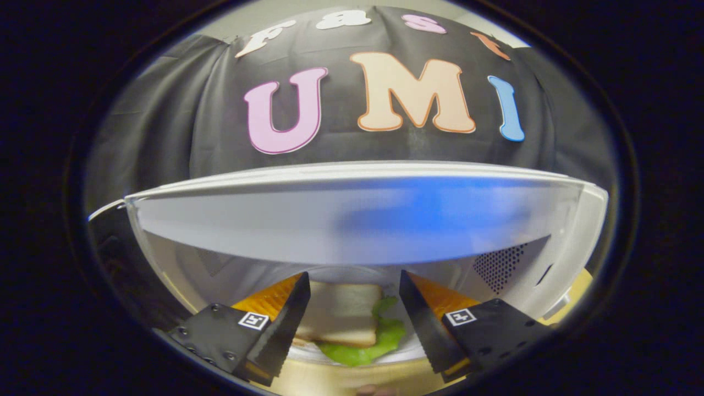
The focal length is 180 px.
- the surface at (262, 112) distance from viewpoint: 0.371 m
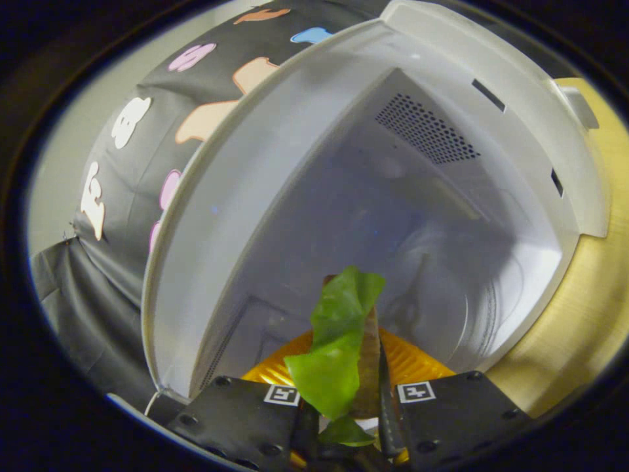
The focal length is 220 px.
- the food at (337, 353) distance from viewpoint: 0.073 m
